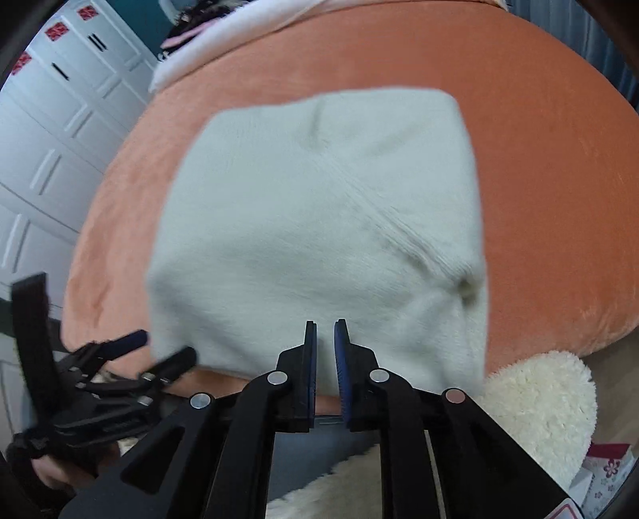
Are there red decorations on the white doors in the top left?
Yes, there are small red decorations near the tops of the white doors.
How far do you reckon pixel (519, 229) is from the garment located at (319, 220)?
16.1 cm
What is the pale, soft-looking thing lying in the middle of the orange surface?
It is a folded piece of knitted fabric that looks like a sweater.
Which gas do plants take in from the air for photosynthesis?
Plants take in carbon dioxide for photosynthesis.
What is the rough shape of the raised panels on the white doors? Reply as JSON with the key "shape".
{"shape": "rectangle"}
